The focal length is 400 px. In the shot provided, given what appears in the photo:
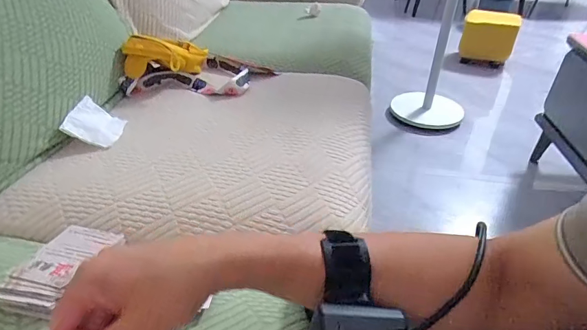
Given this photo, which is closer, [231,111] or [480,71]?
[231,111]

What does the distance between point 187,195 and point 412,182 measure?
92.1cm

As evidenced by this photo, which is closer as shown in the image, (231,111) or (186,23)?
(231,111)

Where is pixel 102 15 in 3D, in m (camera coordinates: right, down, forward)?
(-0.408, -0.320, 0.850)

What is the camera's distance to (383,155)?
4.677ft

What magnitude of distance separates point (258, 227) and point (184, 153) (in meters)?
0.203

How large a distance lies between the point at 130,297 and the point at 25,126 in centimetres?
45.9

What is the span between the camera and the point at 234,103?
2.546ft

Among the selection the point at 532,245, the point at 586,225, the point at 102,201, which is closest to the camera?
the point at 586,225

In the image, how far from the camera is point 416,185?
1.292 metres

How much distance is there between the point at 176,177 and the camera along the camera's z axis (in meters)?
0.590

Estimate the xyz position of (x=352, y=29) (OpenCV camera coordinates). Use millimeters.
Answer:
(176, -405, 1200)

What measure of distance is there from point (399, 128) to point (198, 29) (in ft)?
2.697

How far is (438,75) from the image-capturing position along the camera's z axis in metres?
2.003

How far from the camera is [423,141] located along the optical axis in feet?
4.930

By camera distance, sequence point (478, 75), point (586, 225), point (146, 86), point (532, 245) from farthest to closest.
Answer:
point (478, 75)
point (146, 86)
point (532, 245)
point (586, 225)

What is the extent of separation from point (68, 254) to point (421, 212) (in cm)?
98.8

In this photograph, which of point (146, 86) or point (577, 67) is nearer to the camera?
point (146, 86)

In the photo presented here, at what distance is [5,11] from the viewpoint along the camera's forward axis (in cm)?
62.3

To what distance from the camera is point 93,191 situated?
0.567m

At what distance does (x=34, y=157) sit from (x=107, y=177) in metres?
0.131

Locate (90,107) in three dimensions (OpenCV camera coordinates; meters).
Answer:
(-0.355, -0.100, 0.694)

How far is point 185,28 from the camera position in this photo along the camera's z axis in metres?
1.135
